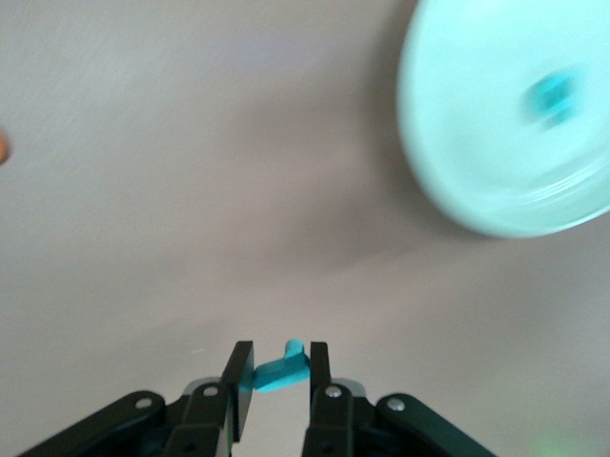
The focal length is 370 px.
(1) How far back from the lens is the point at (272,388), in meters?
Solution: About 0.151 metres.
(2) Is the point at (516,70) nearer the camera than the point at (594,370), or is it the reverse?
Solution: The point at (516,70).
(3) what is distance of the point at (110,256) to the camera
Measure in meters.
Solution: About 0.241 metres.
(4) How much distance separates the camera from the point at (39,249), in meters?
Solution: About 0.234 metres.
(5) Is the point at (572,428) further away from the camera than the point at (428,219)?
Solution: Yes.
